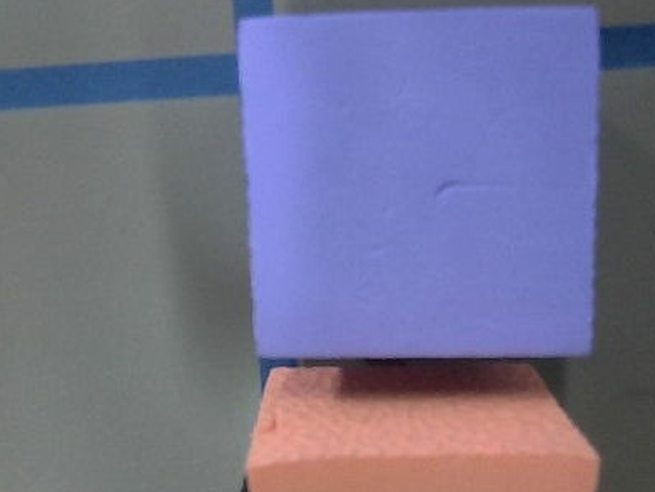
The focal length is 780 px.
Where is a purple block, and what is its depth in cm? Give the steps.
Pixel: (421, 141)
Edge pixels: (249, 184), (595, 181)
Span in pixels = sqrt((595 - 249)^2 + (184 - 181)^2) = 346 px
Real span ≈ 5.9 cm
Distance from the camera = focal length * real span / span in pixels = 780 * 5.9 / 346 = 13.3 cm
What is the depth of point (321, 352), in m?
0.139
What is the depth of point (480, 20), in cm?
13.0
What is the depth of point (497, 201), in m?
0.133
